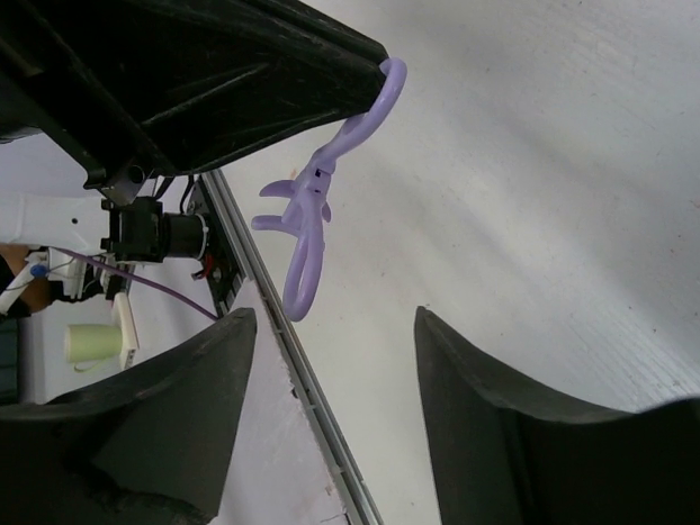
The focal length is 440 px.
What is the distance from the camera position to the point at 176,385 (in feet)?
0.270

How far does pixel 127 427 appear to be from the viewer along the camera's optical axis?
0.211ft

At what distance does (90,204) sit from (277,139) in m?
0.447

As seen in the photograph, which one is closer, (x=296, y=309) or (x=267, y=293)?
(x=296, y=309)

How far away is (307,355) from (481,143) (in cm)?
25.8

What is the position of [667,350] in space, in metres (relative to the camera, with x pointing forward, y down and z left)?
(0.193, 0.039, -0.142)

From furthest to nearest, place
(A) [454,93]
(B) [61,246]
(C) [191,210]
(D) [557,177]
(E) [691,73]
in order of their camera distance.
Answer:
(C) [191,210] > (B) [61,246] > (A) [454,93] > (D) [557,177] > (E) [691,73]

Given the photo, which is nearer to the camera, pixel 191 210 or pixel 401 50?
pixel 401 50

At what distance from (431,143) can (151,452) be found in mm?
278

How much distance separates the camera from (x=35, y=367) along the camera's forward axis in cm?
226.1

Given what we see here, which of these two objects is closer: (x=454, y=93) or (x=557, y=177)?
(x=557, y=177)

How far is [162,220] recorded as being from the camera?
0.575 meters

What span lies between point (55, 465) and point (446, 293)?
0.858 ft

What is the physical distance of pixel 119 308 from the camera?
1.028m

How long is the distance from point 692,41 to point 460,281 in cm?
16.4

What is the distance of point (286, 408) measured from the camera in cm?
45.4

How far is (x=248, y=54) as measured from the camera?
133 millimetres

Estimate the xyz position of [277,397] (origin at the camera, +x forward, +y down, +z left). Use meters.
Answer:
(0.470, 0.144, 0.078)

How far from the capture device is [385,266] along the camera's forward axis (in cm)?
34.2

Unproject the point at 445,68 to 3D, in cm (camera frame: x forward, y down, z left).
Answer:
(29.9, -13.2, -6.5)

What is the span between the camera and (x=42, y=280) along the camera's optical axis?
145.2 cm

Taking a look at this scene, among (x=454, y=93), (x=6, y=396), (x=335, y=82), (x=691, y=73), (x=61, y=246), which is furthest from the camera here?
(x=6, y=396)

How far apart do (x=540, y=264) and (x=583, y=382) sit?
0.213 ft
